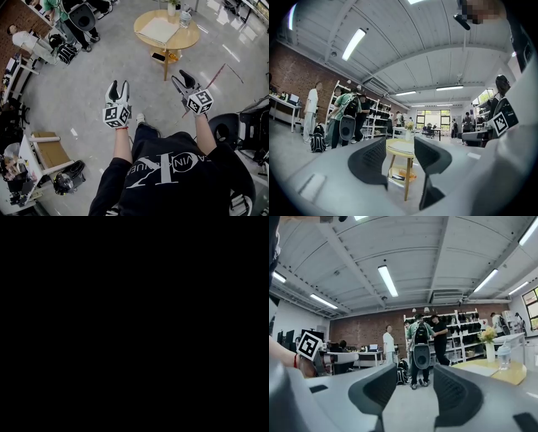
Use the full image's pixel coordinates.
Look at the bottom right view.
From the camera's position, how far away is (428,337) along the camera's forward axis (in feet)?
5.326

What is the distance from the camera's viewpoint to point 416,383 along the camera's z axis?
5.103 feet

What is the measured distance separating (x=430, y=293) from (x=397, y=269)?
157.3cm

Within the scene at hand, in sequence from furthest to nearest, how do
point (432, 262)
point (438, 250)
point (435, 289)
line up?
1. point (435, 289)
2. point (432, 262)
3. point (438, 250)

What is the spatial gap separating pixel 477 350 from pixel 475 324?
1156 mm

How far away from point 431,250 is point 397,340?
3239mm

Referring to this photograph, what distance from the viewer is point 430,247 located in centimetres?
138.6

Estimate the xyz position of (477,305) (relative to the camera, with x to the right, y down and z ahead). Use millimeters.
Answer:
(3866, -970, 3293)

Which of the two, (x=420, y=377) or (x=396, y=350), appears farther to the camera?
(x=396, y=350)

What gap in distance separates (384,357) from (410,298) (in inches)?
113.01

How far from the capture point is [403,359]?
9.634 feet

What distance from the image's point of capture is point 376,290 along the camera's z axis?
9.440 feet

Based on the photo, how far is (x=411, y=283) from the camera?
103.99 inches

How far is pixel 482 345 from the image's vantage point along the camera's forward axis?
2.399 meters

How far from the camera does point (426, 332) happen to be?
1.603 meters

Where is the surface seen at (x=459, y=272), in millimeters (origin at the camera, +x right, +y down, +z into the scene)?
(1723, -1644, 2004)

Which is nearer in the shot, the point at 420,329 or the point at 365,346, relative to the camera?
the point at 420,329

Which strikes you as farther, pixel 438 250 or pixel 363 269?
pixel 363 269

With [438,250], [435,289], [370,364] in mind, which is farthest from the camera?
[370,364]

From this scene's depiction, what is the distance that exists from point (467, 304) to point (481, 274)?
1.812 meters

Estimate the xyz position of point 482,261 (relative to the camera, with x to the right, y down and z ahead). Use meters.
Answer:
(2.176, -1.815, 1.383)

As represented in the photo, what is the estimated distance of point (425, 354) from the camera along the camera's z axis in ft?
4.976

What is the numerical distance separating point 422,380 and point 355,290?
3.489m
